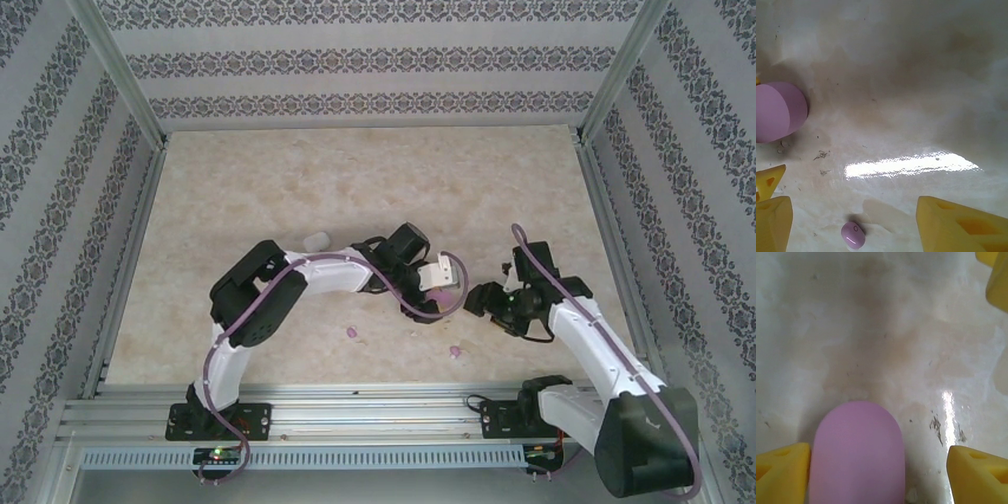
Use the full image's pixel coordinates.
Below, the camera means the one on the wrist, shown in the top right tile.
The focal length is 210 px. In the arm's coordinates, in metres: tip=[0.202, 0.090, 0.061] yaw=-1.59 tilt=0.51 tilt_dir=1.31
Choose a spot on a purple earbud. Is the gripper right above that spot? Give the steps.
Purple earbud: pixel (853, 234)
Spot straight below the gripper: (891, 158)
Offset right in the image: about -0.024 m
Offset up in the image: about -0.067 m
Image right, in the arm's axes = (cos(yaw), sin(yaw)) = (cos(-1.59), sin(-1.59)) = (-0.019, -1.000)
Image up, in the arm's axes = (-sin(yaw), cos(yaw)) = (1.000, -0.019)
Move = offset right * image right + offset up * image up = -0.024 * (-0.019, -1.000) + (-0.067) * (1.000, -0.019) = (-0.067, 0.025) m
Target = tip + move = (0.202, 0.090) + (-0.067, 0.025) = (0.135, 0.115) m
Distance to move = sqrt((-0.067)^2 + 0.025^2) = 0.072 m
Lined up (within 0.02 m)? 0.072 >= 0.02, so no
